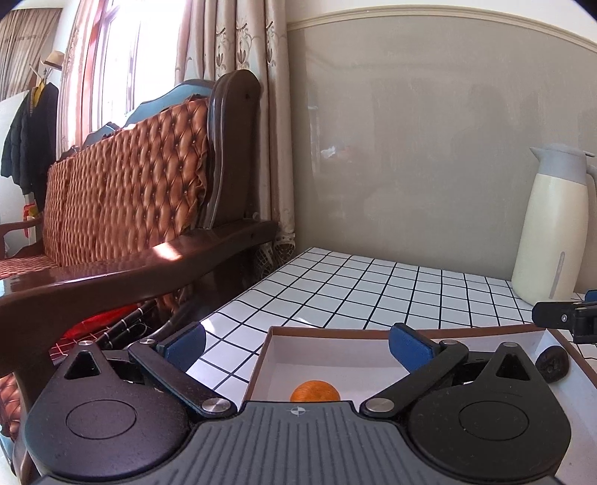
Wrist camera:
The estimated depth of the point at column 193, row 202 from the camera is 20 inches.
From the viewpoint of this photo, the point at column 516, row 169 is 16 inches away.
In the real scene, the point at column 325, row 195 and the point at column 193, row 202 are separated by 11 inches, point to point.
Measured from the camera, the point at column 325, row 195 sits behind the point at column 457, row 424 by 22 inches.
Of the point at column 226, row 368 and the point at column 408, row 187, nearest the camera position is the point at column 226, row 368.
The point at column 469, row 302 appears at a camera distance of 15 inches.
